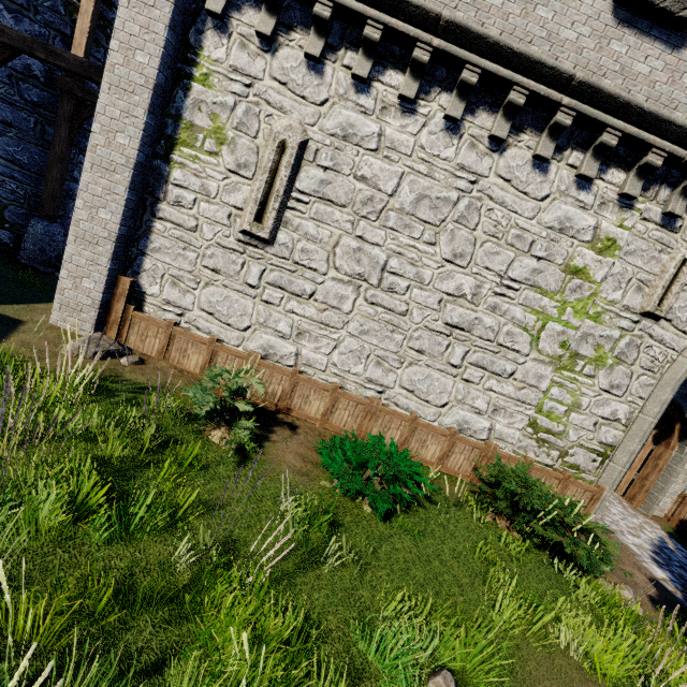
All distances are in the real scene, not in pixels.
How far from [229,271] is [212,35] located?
454cm

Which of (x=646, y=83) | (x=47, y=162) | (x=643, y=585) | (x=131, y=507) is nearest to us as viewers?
(x=131, y=507)

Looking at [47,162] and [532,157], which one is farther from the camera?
[47,162]

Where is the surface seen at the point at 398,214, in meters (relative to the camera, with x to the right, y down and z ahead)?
(1.19, -2.78, 7.38)

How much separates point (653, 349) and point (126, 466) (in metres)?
10.6

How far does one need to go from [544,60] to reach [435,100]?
1955 millimetres

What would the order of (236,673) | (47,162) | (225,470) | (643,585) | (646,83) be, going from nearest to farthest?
(236,673) < (225,470) < (646,83) < (643,585) < (47,162)

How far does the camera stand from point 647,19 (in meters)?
6.16

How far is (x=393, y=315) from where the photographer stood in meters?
7.82

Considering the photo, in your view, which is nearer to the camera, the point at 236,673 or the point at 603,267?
the point at 236,673

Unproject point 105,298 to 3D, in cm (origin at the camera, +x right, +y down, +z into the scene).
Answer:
(-519, -97, 749)

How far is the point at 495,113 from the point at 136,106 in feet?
23.2

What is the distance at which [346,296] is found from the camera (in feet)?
25.5

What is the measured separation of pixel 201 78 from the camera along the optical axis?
273 inches

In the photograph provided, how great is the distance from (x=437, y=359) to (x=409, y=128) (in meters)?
4.94

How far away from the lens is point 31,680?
255 centimetres

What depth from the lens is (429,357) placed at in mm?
8008

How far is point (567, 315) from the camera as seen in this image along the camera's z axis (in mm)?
7742

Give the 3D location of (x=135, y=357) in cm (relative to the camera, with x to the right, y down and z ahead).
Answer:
(-442, 31, 731)

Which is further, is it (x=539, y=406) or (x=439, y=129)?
(x=539, y=406)

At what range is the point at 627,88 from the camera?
639 cm

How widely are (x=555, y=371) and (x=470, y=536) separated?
4.22 meters

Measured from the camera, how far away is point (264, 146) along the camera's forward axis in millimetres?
7152
